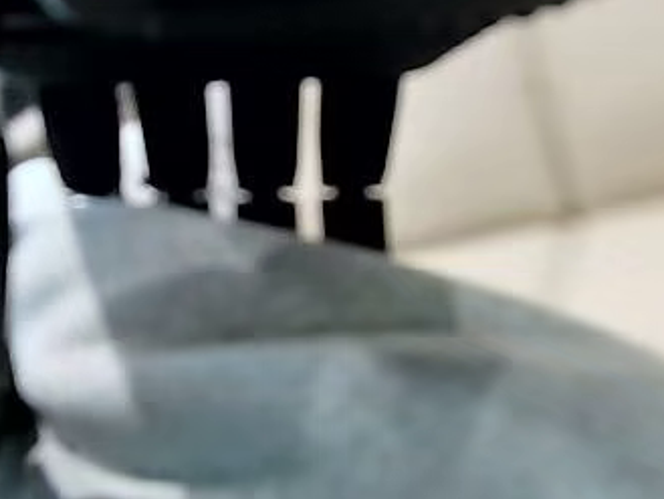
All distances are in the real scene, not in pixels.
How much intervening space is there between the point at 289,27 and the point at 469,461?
0.198 feet

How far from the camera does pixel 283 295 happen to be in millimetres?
99

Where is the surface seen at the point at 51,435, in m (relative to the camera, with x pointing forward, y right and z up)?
(0.090, -0.042, -0.028)

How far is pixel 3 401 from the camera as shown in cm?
8.3

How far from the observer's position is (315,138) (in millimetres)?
108

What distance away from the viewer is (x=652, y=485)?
0.270ft

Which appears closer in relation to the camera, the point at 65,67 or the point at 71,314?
the point at 65,67

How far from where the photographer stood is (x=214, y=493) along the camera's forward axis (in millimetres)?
86

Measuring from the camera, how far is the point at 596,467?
0.084m

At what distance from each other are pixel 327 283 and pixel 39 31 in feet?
0.187

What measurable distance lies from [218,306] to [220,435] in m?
0.020

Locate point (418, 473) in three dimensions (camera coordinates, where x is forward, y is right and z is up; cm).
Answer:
(8.6, 1.1, -2.9)

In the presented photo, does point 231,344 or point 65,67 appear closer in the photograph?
point 65,67

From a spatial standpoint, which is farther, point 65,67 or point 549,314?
point 549,314

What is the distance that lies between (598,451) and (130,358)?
0.217ft

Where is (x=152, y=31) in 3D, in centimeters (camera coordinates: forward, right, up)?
(6.5, -2.0, 2.5)

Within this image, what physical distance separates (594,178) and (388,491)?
0.635 m

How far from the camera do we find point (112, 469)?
89 mm

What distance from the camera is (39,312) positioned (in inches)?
3.92

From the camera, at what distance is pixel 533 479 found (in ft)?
0.274

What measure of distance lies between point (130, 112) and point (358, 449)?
6.4 cm
